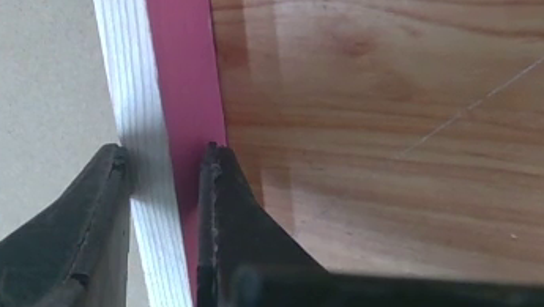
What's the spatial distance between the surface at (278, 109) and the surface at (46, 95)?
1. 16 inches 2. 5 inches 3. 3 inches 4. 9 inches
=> 3
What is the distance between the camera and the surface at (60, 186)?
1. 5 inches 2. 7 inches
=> 2
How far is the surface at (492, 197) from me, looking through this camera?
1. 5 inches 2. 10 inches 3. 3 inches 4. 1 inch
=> 1
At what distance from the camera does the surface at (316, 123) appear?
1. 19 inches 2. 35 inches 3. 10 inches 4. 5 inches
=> 4
